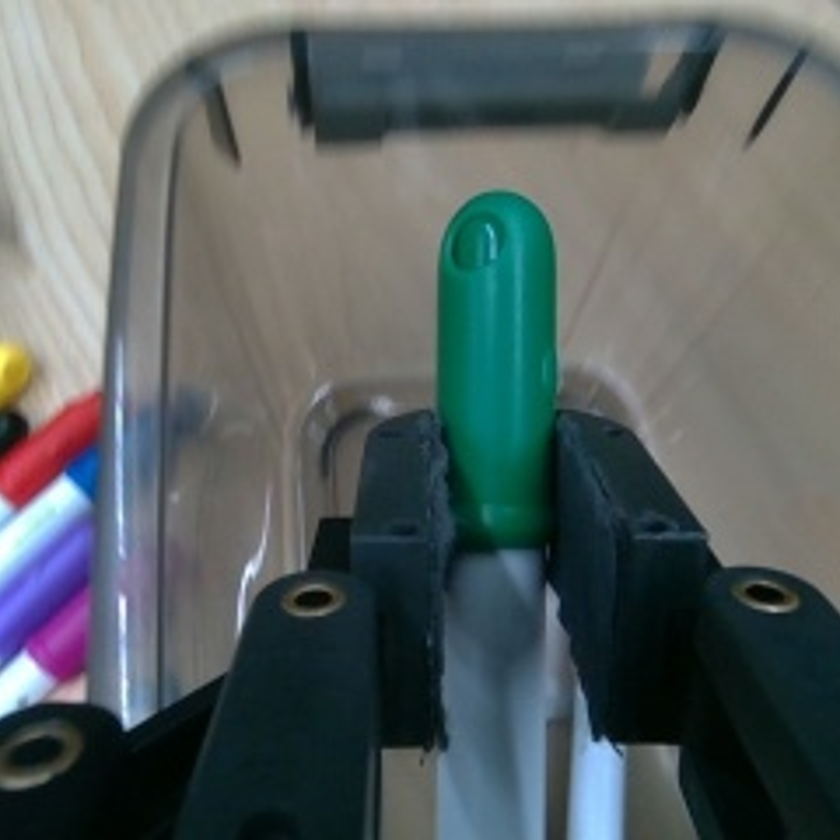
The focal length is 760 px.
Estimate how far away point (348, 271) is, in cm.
22.6
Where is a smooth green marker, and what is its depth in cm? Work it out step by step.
Location: (498, 351)
Opposite edges: (498, 190), (498, 547)
Size in pixels = 547 - 190 = 357 px
True size ≈ 5.0 cm
Depth = focal length · true size / size in pixels = 760 · 5.0 / 357 = 10.6 cm
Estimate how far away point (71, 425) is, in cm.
23.9
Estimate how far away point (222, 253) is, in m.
0.175
